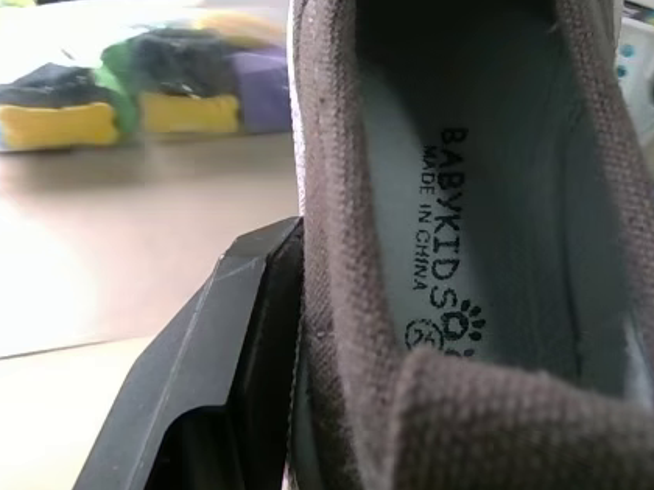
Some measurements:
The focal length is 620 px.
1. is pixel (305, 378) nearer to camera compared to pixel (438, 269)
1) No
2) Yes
2)
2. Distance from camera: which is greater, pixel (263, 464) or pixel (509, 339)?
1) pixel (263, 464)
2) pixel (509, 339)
2)
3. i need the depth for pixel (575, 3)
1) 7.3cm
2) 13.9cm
1)
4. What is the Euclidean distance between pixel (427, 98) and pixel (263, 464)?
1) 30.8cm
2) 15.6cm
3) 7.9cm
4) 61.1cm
3)
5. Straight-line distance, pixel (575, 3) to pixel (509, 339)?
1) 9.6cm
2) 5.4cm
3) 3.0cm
2)
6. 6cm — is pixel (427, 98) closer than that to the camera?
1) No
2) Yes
1)
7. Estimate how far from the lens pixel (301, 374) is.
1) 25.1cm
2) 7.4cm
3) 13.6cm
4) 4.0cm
2)
